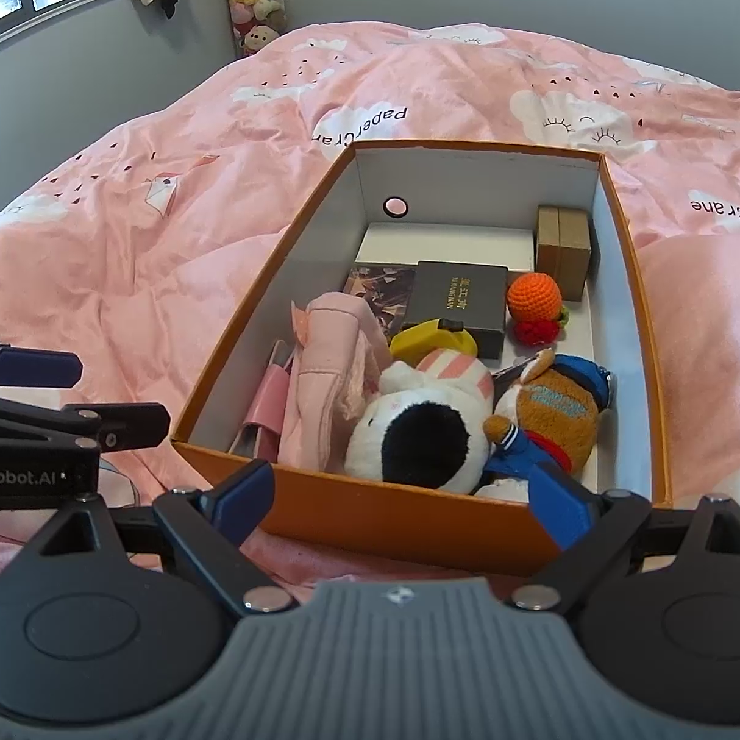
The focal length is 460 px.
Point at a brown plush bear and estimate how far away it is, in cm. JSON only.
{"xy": [557, 410], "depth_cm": 24.3}
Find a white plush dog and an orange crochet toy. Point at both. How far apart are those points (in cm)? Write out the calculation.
White plush dog: at (417, 435), depth: about 20.5 cm
Orange crochet toy: at (534, 301), depth: about 32.4 cm
Gap in the image plane: about 11.8 cm
Depth gap = 32.4 - 20.5 = 11.9 cm
Straight-line distance = sqrt(gap in the image plane^2 + depth gap^2) = sqrt(11.8^2 + 11.9^2) = 16.8 cm
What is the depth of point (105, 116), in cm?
125.6
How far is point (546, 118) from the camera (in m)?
0.600
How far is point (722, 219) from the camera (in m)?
0.432
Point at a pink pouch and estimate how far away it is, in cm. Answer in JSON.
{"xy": [320, 387], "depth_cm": 24.0}
